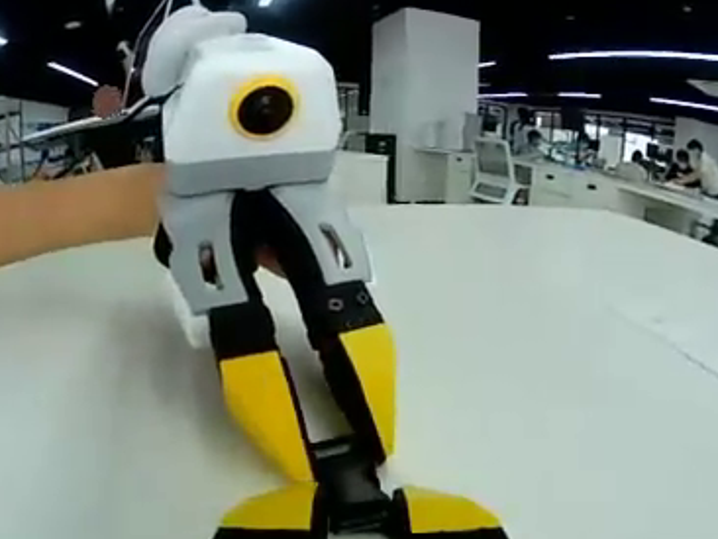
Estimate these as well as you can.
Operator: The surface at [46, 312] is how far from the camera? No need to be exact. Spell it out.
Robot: Two hundred fifty-nine millimetres.
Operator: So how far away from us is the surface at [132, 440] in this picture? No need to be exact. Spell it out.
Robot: One hundred forty-six millimetres.
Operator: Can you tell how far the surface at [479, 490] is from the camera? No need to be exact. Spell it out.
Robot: One hundred thirty-two millimetres.
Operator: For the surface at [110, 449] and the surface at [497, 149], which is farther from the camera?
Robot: The surface at [497, 149].
